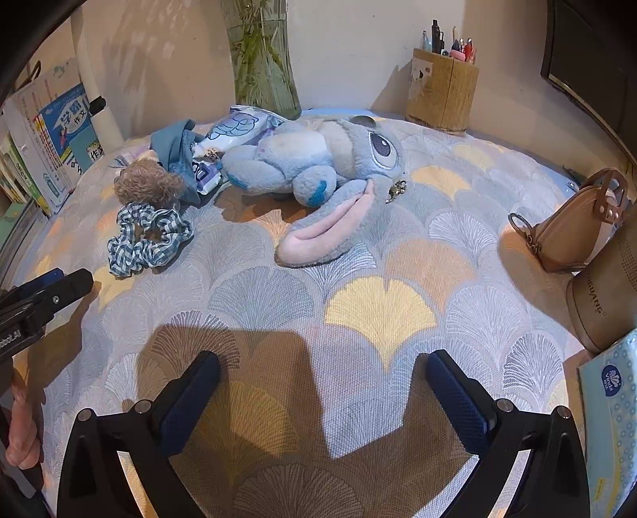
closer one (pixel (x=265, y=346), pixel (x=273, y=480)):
Pixel (x=273, y=480).
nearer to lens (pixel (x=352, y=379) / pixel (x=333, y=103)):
Pixel (x=352, y=379).
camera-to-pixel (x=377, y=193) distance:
13.4 cm.
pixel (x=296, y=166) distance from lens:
13.1 cm.
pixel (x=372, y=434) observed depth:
9.0 cm.
